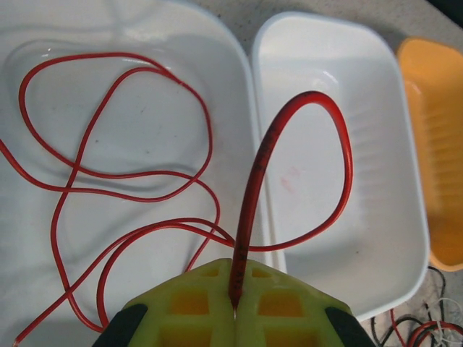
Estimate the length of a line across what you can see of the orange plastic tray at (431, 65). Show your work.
Real span ≈ 23.4 cm
Edge pixels: (430, 41), (430, 232)
Span in the image = 232 - 41 = 191 px
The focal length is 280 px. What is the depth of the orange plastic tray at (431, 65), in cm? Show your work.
Distance from the camera = focal length · real span / span in the image = 280 · 23.4 / 191 = 34.3 cm
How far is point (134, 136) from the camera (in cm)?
21.5
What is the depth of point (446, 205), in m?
0.371
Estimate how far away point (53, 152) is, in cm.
19.0
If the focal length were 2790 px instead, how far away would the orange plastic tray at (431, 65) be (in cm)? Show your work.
Distance from the camera = focal length · real span / span in the image = 2790 · 23.4 / 191 = 341.8 cm
